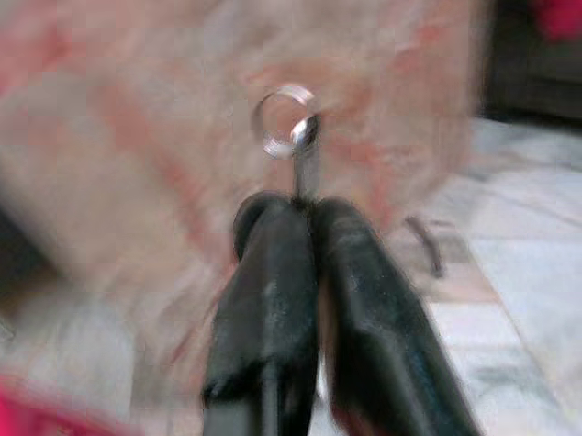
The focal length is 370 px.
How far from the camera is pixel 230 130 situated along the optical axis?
473 millimetres

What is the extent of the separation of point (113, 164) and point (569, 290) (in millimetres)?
1028

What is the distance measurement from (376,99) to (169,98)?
38.0cm

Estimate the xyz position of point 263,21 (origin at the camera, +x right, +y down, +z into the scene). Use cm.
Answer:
(-3.4, -24.2, 45.2)

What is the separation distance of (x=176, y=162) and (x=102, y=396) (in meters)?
0.77

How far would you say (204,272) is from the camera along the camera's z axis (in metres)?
0.53

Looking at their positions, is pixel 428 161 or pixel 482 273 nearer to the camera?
pixel 428 161

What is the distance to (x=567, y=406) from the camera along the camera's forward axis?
0.73 m

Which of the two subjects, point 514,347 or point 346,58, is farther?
point 514,347

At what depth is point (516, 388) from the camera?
0.77m

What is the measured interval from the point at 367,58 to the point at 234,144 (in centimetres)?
28.0

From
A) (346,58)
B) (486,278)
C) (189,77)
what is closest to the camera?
(189,77)

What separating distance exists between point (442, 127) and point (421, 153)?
92 mm

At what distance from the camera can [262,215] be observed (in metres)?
0.09

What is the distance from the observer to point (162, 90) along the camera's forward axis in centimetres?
40.0

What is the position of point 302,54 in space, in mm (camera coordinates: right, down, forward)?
(15, -224, 505)

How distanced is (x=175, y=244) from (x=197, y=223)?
1.53 inches

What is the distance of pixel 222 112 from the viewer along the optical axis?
1.499ft

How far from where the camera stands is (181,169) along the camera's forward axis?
44.7 cm

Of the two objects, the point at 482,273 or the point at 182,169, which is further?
the point at 482,273

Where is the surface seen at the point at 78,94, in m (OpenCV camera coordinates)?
(-0.202, -0.118, 0.350)

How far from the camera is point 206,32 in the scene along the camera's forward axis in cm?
41.0

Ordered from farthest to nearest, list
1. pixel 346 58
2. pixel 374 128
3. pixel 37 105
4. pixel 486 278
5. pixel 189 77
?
pixel 486 278, pixel 374 128, pixel 346 58, pixel 189 77, pixel 37 105
